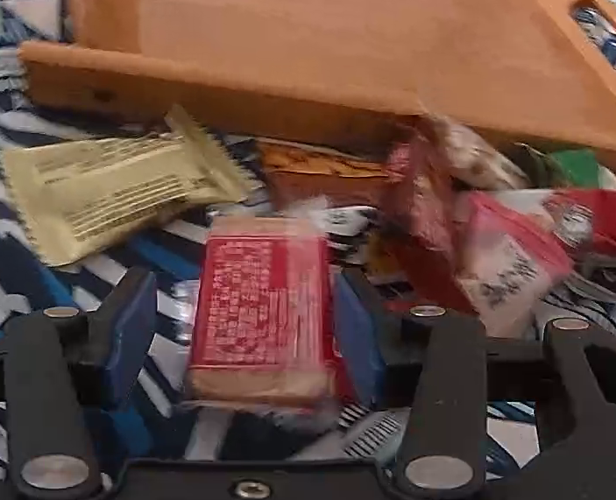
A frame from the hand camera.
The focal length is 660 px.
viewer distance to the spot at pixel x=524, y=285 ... 20.5 cm
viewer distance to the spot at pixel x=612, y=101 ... 37.7 cm
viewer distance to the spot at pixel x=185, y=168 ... 20.6 cm
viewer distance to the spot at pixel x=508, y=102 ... 32.4 cm
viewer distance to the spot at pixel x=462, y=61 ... 33.4 cm
